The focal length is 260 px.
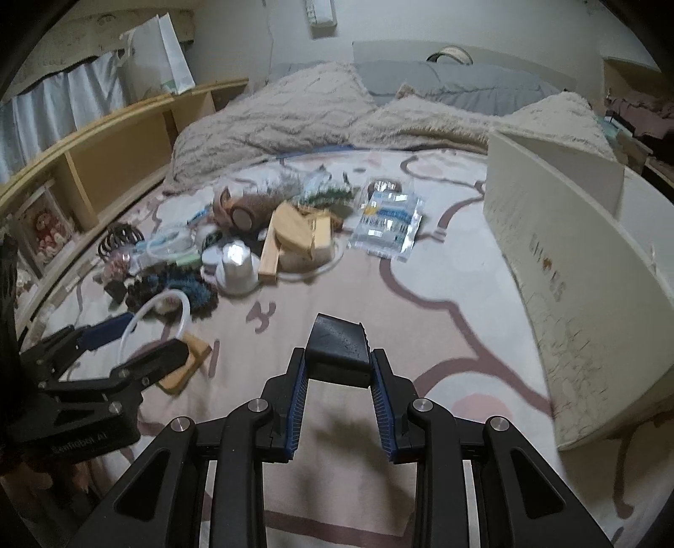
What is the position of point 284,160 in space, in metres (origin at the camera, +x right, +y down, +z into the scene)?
(-0.119, -0.286, 0.514)

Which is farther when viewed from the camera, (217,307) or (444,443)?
(217,307)

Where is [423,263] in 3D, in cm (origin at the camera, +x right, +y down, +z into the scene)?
(8.0, -2.6, 23.9)

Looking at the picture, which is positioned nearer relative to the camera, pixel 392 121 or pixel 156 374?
pixel 156 374

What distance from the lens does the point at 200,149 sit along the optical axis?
0.507 m

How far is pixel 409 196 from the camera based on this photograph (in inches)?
11.25

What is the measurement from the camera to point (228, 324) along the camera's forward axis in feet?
0.707

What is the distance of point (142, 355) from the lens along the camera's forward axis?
10.9cm

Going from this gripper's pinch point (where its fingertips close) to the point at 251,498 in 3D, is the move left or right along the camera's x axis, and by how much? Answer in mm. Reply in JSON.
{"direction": "left", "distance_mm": 21}

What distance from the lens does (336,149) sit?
52.4 cm

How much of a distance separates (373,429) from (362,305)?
10.2cm

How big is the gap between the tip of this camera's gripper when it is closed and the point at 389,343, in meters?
0.062

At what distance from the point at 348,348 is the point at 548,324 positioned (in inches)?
5.74

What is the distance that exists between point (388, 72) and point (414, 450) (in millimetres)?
1008

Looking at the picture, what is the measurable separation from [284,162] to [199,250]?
0.325 metres

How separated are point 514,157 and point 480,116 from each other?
1.471 ft

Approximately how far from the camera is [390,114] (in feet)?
1.727

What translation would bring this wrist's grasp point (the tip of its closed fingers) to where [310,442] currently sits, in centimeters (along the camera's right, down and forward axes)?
(-1.8, 5.4, 0.7)

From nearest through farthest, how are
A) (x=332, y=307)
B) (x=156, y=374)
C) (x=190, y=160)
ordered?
1. (x=156, y=374)
2. (x=332, y=307)
3. (x=190, y=160)

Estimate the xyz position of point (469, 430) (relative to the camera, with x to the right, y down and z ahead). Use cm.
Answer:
(4.3, 4.5, 6.8)

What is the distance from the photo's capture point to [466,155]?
39.7cm

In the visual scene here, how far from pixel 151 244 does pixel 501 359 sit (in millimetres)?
413

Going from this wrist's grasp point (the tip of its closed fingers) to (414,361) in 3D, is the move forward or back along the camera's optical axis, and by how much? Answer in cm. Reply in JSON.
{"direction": "forward", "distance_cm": 3.8}

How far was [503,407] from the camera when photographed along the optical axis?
0.129 metres

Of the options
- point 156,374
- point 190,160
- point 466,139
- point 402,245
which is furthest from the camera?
point 190,160

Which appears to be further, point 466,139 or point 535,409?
point 466,139

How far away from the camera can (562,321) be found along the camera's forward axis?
0.120 metres
